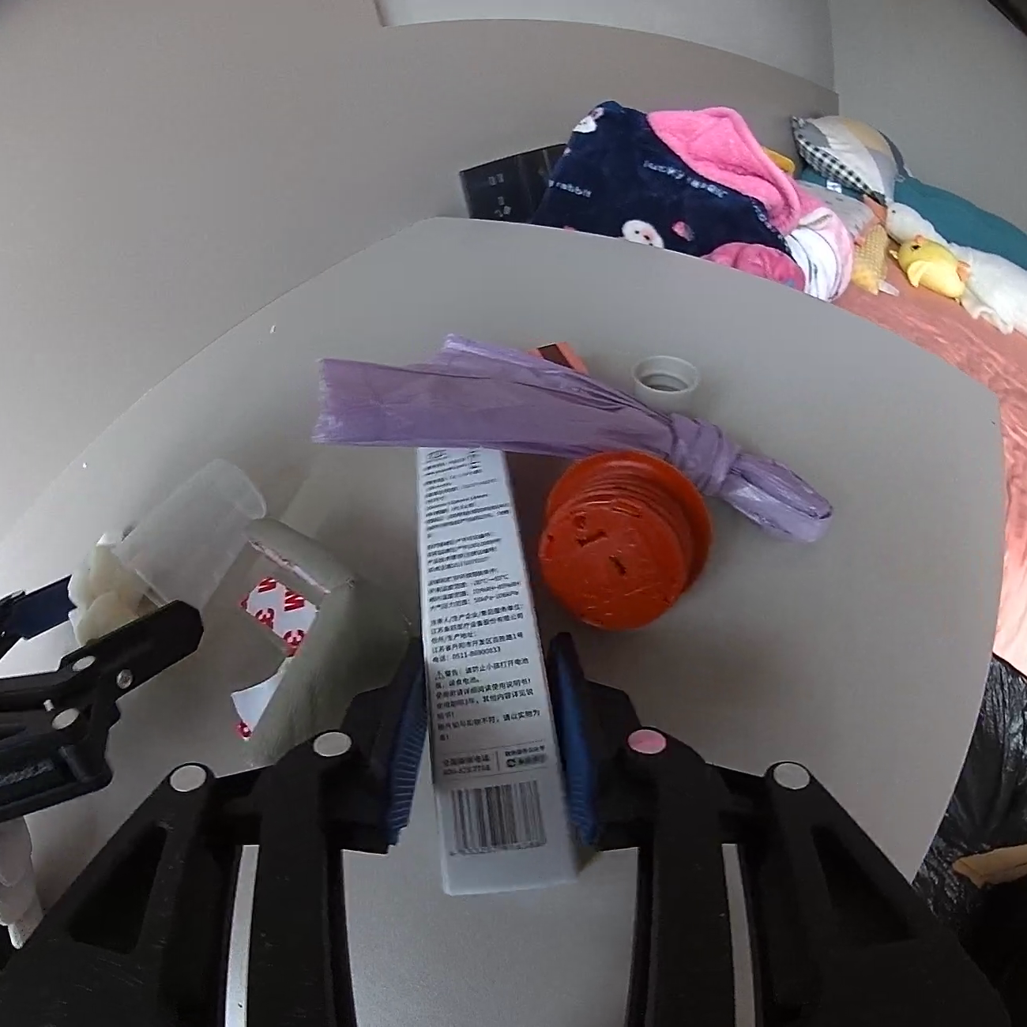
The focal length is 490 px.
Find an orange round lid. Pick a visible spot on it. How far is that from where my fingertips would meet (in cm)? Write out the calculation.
Where the fingertips would meet: at (495, 667), depth: about 12.9 cm
Orange round lid: at (624, 539), depth: about 10.7 cm
Forward = object depth - fingertip depth = 10.7 - 12.9 = -2.2 cm
Right of the fingertips: about 2.9 cm
Down from the fingertips: about -3.5 cm
Distance = sqrt(forward^2 + right^2 + down^2) = sqrt((-2.2)^2 + 2.9^2 + (-3.5)^2) = 5.0 cm
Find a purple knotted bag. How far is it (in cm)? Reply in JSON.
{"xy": [479, 393], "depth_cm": 12.2}
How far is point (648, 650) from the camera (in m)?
0.127
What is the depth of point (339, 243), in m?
0.361
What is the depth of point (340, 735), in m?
0.079
